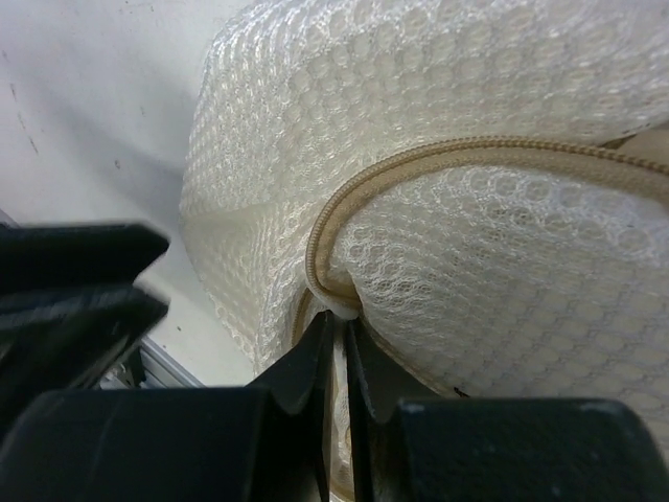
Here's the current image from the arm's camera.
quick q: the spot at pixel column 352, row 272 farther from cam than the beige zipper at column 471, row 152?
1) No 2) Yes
2

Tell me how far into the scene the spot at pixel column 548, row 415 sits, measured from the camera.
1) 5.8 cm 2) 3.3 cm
2

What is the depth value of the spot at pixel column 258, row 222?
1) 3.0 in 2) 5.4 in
2

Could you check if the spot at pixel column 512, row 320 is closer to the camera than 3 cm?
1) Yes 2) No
2

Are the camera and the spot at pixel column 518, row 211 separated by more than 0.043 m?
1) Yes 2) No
1

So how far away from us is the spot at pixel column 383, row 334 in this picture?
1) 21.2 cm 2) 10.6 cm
2

